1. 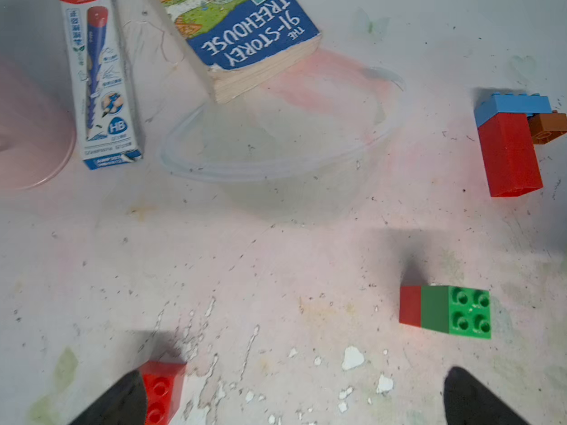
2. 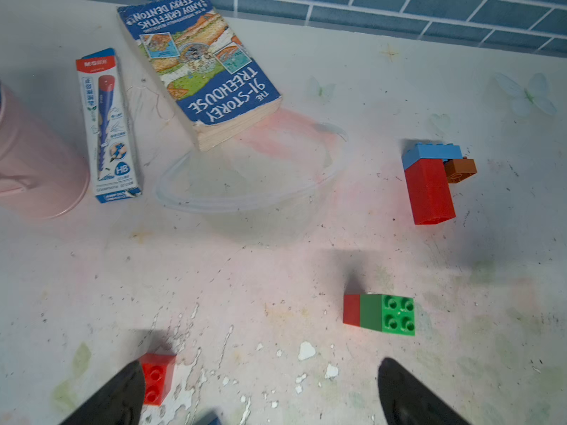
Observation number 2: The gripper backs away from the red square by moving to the right.
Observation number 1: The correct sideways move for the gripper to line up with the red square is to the left.
